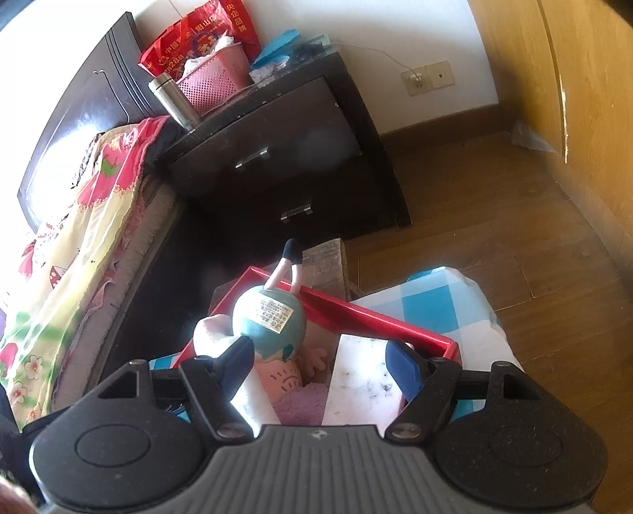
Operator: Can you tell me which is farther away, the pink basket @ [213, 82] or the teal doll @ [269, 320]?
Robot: The pink basket
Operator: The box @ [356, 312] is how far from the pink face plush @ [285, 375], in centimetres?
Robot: About 8.8 centimetres
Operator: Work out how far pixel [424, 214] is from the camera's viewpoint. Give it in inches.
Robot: About 30.0 inches
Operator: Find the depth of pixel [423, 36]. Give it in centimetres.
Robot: About 65.2 centimetres
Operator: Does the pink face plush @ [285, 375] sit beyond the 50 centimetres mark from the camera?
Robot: No
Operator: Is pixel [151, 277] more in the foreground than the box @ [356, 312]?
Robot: No
